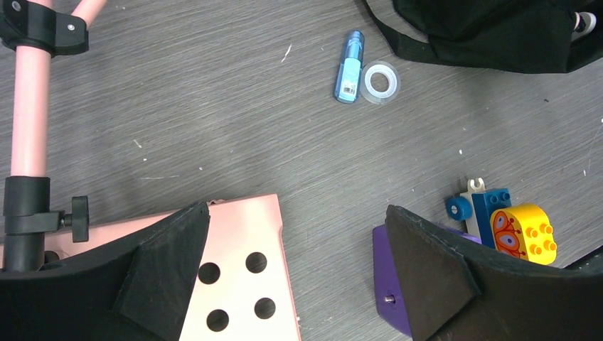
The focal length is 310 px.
The blue tube's position minus the fingertip position, in camera axes x right, y down, z forward, units of inches: what is it?
[2.3, -5.3, 7.7]

from the fingertips to the tape roll, what's the x, y, z offset in inches? axes are x right, y down, z forward.
[3.7, -4.1, 8.1]

